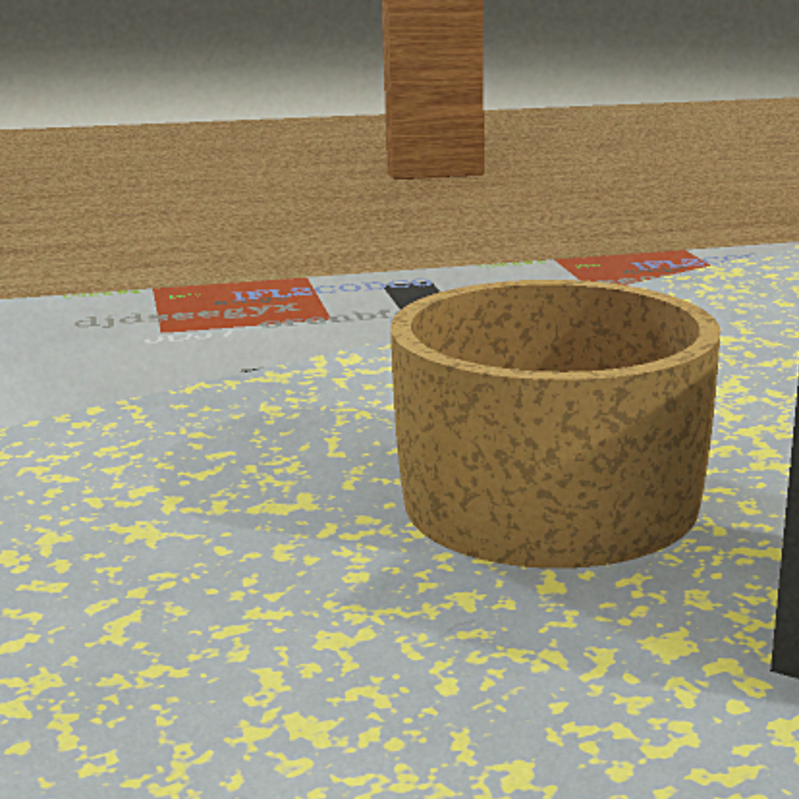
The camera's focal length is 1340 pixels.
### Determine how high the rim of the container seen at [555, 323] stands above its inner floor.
4.0 cm.

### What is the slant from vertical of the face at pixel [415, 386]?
0 deg.

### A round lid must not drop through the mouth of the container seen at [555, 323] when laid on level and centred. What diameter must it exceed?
6.7 cm.

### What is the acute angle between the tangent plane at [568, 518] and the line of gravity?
4 deg.

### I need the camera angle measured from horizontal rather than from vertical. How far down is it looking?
21 deg.

